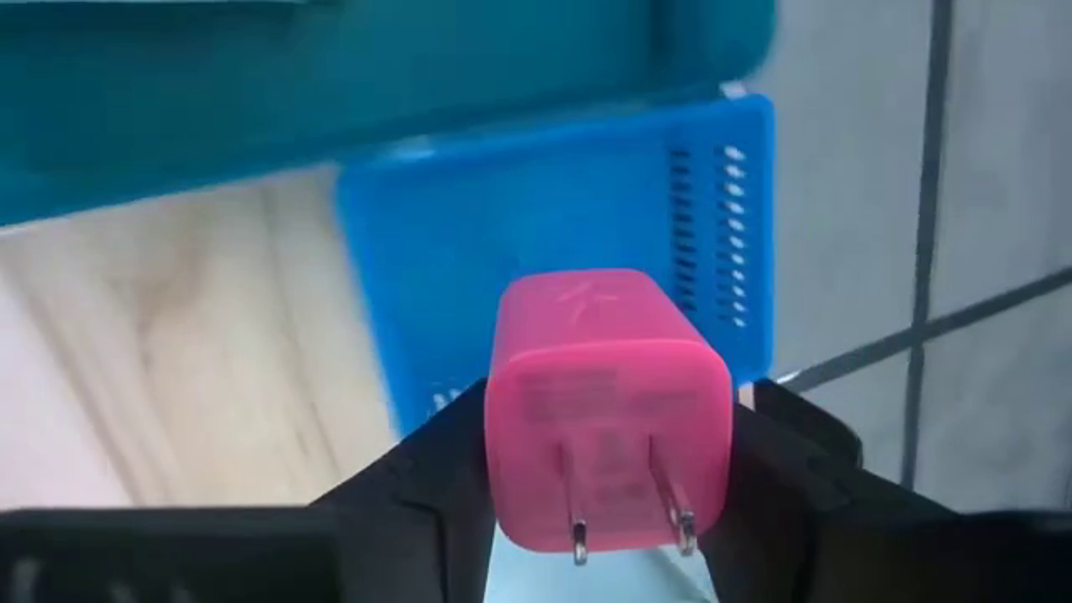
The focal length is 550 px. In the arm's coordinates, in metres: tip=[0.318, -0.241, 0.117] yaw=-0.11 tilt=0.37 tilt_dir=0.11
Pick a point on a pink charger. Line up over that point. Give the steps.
Pink charger: pixel (608, 412)
Going straight down, the gripper lands at: (456, 271)
Error right in the image ≈ -0.013 m, after correcting for the viewing angle (in raw pixels, the point is right of the landing spot)
Error up in the image ≈ 0.015 m, after correcting for the viewing angle (in raw pixels, the point is below the landing spot)
Image right, in the arm's axes = (cos(yaw), sin(yaw)) = (cos(-0.11), sin(-0.11)) = (0.994, -0.110)
Image up, in the arm's axes = (-sin(yaw), cos(yaw)) = (0.110, 0.994)
Move = error right × image right + error up × image up = -0.013 × (0.994, -0.110) + 0.015 × (0.110, 0.994) = (-0.011, 0.016) m
Target = tip + move = (0.318, -0.241) + (-0.011, 0.016) = (0.307, -0.225) m
Distance to move = √((-0.011)² + 0.016²) = 0.019 m
Lined up to begin with (within 0.02 m)? 0.019 < 0.02, so yes
